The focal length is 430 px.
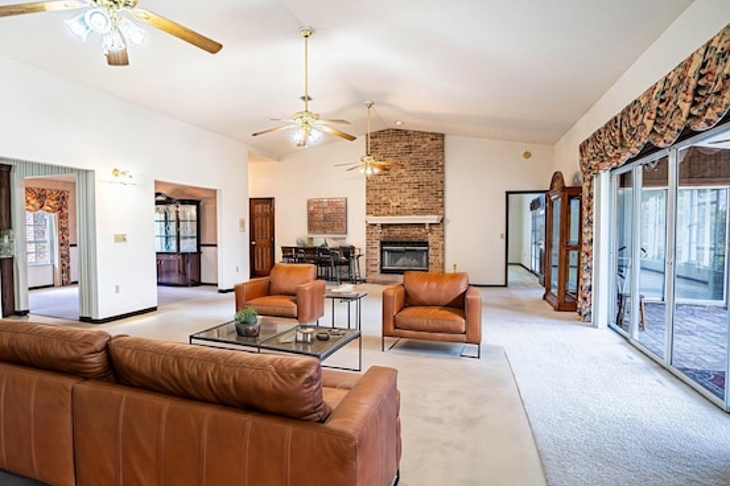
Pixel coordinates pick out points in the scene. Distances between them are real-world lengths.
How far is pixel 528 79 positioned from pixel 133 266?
18.9 feet

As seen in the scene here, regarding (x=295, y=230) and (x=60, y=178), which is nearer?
(x=60, y=178)

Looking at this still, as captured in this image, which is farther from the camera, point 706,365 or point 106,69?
point 106,69

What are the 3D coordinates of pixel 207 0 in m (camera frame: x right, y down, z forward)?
(-1.40, -2.14, 3.73)

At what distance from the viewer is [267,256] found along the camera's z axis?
10872 mm

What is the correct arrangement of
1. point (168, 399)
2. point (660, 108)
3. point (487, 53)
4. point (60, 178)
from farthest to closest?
point (60, 178) > point (487, 53) > point (660, 108) > point (168, 399)

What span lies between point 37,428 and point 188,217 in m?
8.15

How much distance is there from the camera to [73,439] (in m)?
1.73

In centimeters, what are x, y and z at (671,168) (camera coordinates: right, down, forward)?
(273, -67, 396)

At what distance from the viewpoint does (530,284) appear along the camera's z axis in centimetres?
963

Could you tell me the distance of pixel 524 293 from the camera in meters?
8.32

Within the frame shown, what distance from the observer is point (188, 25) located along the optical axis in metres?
4.17

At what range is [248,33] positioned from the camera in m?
4.46

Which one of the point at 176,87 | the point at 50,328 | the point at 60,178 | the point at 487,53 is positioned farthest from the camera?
the point at 60,178

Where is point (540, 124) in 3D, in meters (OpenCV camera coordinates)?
(2.84, -1.92, 7.11)

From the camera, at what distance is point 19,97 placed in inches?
173

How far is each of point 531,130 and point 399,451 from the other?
684 cm

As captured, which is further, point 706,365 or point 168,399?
point 706,365

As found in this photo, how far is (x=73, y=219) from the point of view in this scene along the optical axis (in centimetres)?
899

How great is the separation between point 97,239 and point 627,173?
21.8ft

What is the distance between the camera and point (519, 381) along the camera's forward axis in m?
3.65

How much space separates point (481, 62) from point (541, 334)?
3.17 metres

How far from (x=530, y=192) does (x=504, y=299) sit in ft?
8.61
